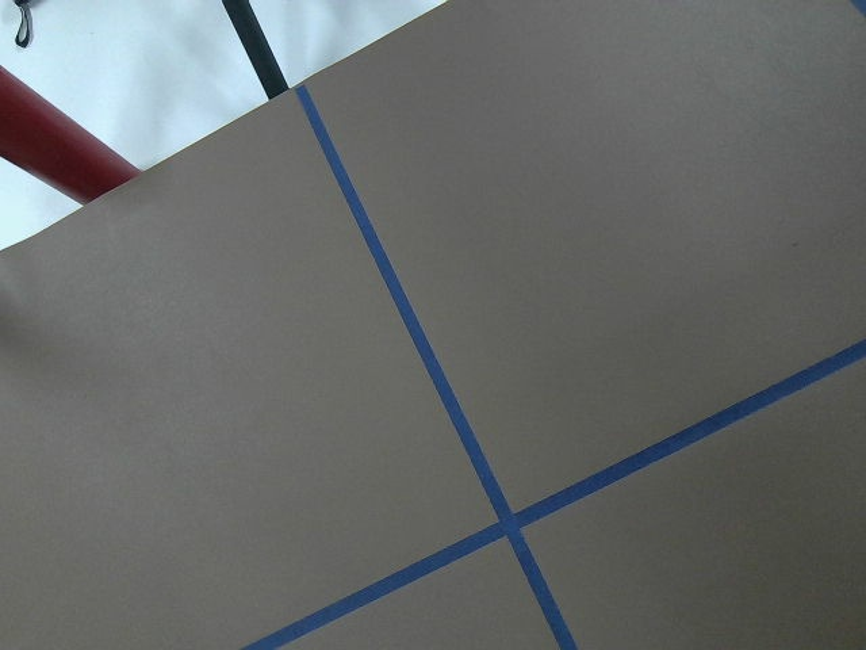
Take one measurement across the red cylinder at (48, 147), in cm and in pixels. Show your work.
True size ≈ 5.8 cm
Opposite edges: (30, 172), (70, 119)
Size in pixels = √((70 − 30)² + (172 − 119)²) = 66 px
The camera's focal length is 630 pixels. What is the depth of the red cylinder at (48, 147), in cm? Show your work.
Distance = focal length × true size ÷ size in pixels = 630 × 5.8 ÷ 66 = 55.4 cm
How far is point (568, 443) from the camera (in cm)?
42.2
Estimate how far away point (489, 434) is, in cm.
43.4
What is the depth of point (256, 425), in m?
0.47
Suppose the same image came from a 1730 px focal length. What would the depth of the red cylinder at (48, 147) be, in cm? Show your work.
Distance = focal length × true size ÷ size in pixels = 1730 × 5.8 ÷ 66 = 152.0 cm
